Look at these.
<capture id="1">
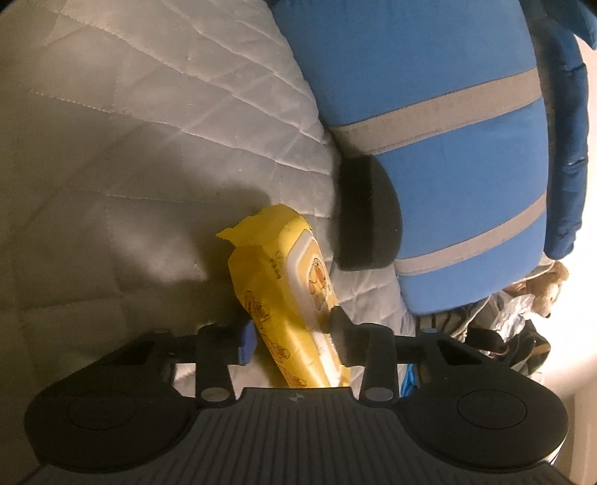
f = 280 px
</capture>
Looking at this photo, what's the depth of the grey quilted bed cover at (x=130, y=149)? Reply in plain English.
Roughly 105 mm from the viewpoint.
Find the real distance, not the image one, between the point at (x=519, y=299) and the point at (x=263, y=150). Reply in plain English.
My estimate is 637 mm.
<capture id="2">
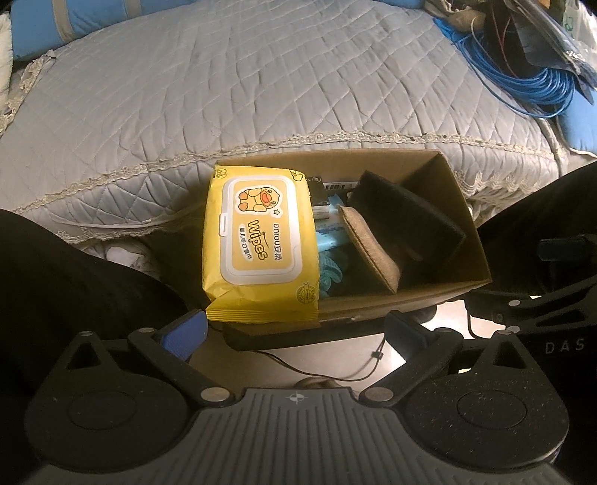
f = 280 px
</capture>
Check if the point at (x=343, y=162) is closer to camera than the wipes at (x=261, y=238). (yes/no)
No
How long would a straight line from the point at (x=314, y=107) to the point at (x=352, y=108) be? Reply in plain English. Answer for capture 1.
Estimated: 42 mm.
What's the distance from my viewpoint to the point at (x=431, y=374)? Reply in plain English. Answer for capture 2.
Somewhere near 68 mm.
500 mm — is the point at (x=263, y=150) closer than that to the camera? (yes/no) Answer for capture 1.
Yes
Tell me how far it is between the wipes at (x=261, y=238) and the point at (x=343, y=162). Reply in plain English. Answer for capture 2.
About 141 mm, straight-line.
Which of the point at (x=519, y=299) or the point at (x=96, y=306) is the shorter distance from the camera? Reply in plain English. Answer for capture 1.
The nearer one is the point at (x=96, y=306).
